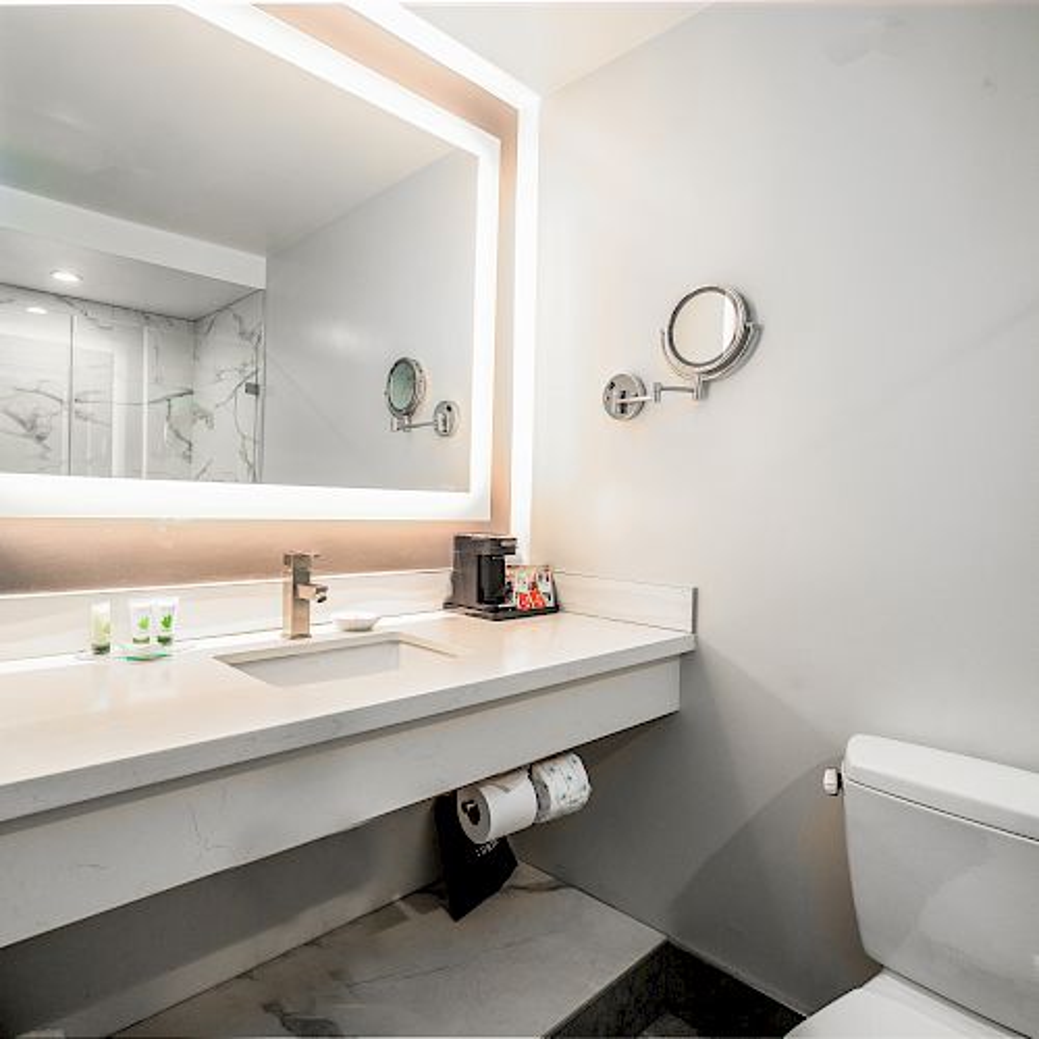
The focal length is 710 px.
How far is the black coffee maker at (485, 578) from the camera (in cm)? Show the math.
Edge pixels: (486, 533), (476, 615)
Physical size ≈ 20.2 cm
Apparent size = sqrt((486 - 476)^2 + (615 - 533)^2) = 83 px
Distance from the camera = focal length * physical size / apparent size = 710 * 20.2 / 83 = 172.8 cm
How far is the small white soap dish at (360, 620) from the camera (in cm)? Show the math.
Edge pixels: (334, 621), (378, 621)
Physical size ≈ 9.5 cm
Apparent size = 378 - 334 = 44 px
Distance from the camera = focal length * physical size / apparent size = 710 * 9.5 / 44 = 153.3 cm
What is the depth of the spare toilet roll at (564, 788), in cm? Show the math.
Edge pixels: (535, 795), (590, 780)
Physical size ≈ 11.4 cm
Apparent size = sqrt((590 - 535)^2 + (795 - 780)^2) = 57 px
Distance from the camera = focal length * physical size / apparent size = 710 * 11.4 / 57 = 142.0 cm
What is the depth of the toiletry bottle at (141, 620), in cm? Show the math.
Edge pixels: (140, 601), (140, 645)
Physical size ≈ 7.9 cm
Apparent size = 645 - 601 = 44 px
Distance from the camera = focal length * physical size / apparent size = 710 * 7.9 / 44 = 127.5 cm
